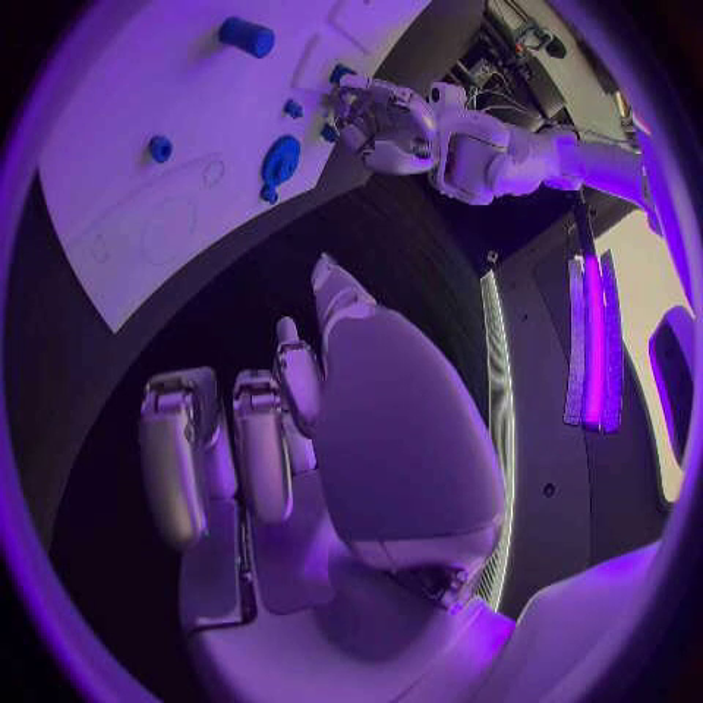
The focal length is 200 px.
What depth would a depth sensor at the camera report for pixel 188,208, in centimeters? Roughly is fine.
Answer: 14 cm
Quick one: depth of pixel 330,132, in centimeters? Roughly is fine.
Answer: 23 cm
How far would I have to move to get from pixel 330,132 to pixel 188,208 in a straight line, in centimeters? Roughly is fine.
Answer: 23 cm
